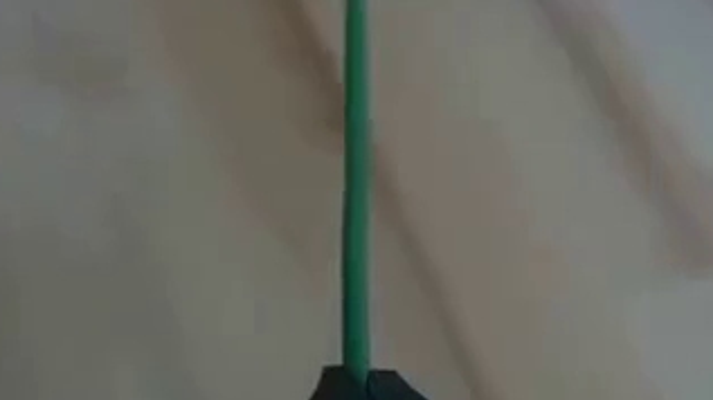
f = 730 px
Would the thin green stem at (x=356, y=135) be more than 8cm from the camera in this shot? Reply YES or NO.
YES

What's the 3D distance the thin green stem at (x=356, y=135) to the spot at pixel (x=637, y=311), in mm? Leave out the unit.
87

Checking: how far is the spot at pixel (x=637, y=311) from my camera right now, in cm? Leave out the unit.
19.6

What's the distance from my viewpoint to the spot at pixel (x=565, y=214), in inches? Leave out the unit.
7.9

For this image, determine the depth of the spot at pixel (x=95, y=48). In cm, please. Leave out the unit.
18.3

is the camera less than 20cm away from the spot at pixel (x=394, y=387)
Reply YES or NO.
YES

